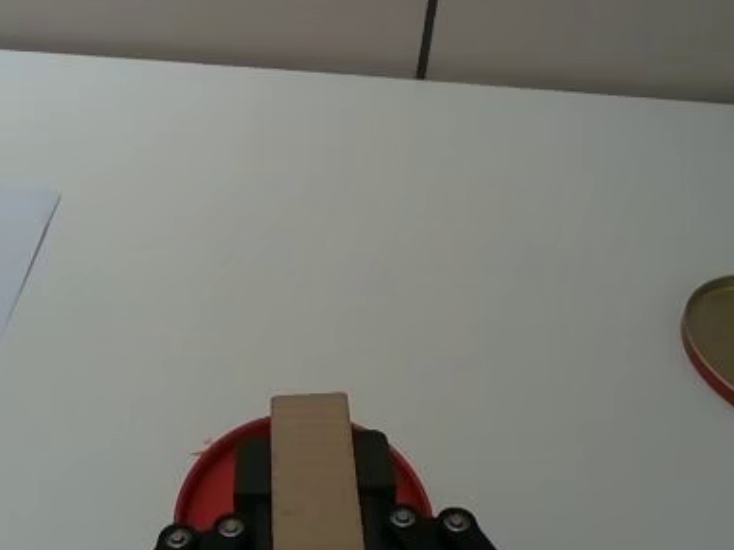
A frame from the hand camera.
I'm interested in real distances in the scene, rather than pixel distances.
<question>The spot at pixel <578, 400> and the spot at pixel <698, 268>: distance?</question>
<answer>About 9.4 centimetres.</answer>
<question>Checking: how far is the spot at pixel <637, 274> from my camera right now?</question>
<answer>I'd estimate 32.0 centimetres.</answer>
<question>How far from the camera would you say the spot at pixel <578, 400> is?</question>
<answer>Maybe 27.5 centimetres.</answer>
